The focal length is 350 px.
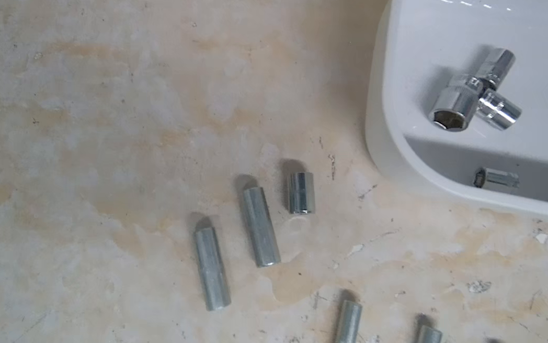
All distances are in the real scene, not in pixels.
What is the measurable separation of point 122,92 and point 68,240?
0.347 feet

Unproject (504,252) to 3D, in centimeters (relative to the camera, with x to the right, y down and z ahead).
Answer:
(14.9, 5.0, 25.0)

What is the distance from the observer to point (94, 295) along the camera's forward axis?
0.734ft

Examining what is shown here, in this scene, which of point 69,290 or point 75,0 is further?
point 75,0

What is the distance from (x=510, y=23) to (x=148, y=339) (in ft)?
1.07

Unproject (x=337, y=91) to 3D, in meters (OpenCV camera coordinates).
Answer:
(0.044, -0.054, 0.262)

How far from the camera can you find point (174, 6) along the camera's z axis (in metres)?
0.27

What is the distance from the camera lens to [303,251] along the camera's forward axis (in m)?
0.24

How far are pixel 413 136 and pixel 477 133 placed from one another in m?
0.04

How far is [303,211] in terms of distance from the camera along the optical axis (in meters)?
0.23

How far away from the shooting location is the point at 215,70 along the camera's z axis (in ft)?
0.85

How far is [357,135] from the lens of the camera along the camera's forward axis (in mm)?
257

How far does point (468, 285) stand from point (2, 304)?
0.31m

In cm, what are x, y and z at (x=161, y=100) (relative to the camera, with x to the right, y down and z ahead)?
(-8.4, -4.9, 25.1)

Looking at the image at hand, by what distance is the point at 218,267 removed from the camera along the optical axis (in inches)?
8.71

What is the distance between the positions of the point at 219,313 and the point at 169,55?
177 millimetres

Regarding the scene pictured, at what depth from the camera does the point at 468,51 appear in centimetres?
27.0

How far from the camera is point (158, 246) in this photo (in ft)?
0.76

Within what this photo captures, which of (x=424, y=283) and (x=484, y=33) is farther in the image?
(x=484, y=33)

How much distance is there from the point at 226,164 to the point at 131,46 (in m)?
0.11

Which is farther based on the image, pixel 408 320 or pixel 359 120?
pixel 359 120
